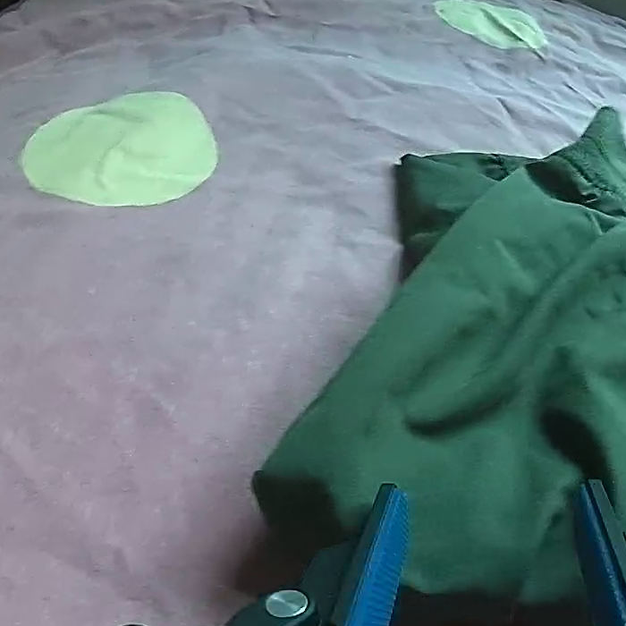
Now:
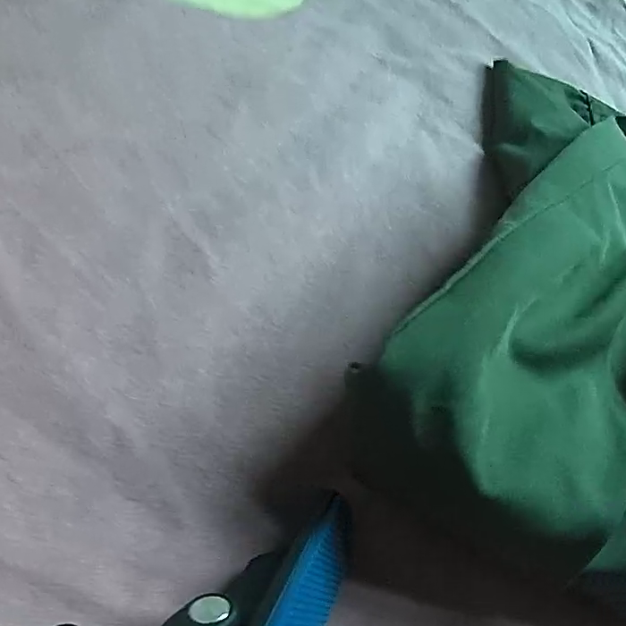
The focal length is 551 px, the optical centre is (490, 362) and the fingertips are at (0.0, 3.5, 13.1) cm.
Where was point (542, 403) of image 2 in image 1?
[438, 465]
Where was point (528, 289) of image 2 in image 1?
[399, 370]
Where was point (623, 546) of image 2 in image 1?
[566, 571]
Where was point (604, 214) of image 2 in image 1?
[490, 272]
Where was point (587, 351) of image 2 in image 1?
[490, 404]
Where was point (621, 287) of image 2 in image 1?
[519, 334]
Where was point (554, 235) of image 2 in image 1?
[426, 312]
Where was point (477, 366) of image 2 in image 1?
[352, 451]
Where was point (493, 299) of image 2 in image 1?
[358, 390]
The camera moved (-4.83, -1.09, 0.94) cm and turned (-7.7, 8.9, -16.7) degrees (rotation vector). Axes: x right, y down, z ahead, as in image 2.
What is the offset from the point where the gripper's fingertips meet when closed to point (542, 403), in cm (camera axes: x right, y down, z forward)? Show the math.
In image 1: (438, 465)
Lens distortion: small
Corrected for the turn = (438, 465) rotated by (7.7, -8.9, 16.7) degrees = (335, 361)
Shift in x = 335 - 542 = -207 px
Pixels from centre = 335 - 490 = -155 px
Depth = (focal length · move right - pixels from centre · move ahead) / shift = (551 · (-4.83) - (-155) · 0.94) / (-207) = (-2661.33 - (-145.7)) / (-207) = -2515.63 / (-207) = 12.2 cm
Right of the camera = (x - centre x) · depth / focal length = (542 - 490) · 12.2 / 551 = 1.2 cm
Down from the camera = (y - centre y) · depth / focal length = (403 - 362) · 12.2 / 551 = 0.9 cm
From the fingertips = (right, down, depth) - fingertips = (1.2, 0.9, 12.2) - (0.0, 3.5, 13.1) = (1.2, -2.6, -0.9) cm
Between the fingers? no
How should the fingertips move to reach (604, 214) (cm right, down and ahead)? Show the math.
In image 1: (490, 272)
Lens distortion: small
Corrected for the turn = (490, 272) rotated by (7.7, -8.9, 16.7) degrees = (442, 185)
Shift in x = 442 - 604 = -162 px
Pixels from centre = 442 - 490 = -48 px
Depth = (focal length · move right - pixels from centre · move ahead) / shift = (551 · (-4.83) - (-48) · 0.94) / (-162) = (-2661.33 - (-45.12)) / (-162) = -2616.21 / (-162) = 16.1 cm
Right of the camera ≈ 3.5 cm
Down from the camera ≈ -4.5 cm
From the fingertips = (right, down, depth) - fingertips = (3.5, -4.5, 16.1) - (0.0, 3.5, 13.1) = (3.5, -8.0, 3.0) cm
Between the fingers? no
